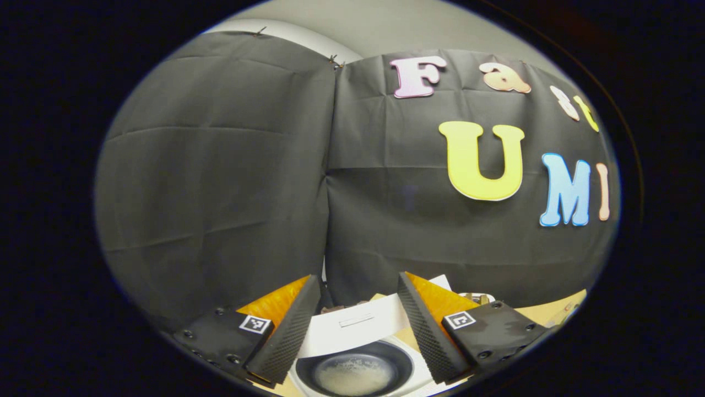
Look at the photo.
far object the surface at (352, 240) vs the surface at (239, 158) = the surface at (352, 240)
far object the surface at (338, 251) vs the surface at (298, 301) = the surface at (338, 251)
point-to-point distance the surface at (380, 217)–the surface at (239, 158) = 61.2 centimeters
distant one of the surface at (336, 208), the surface at (380, 217) = the surface at (336, 208)
camera depth of the surface at (304, 177) = 76.4 centimeters
true distance the surface at (304, 177) to the surface at (336, 208) = 22.1 centimeters
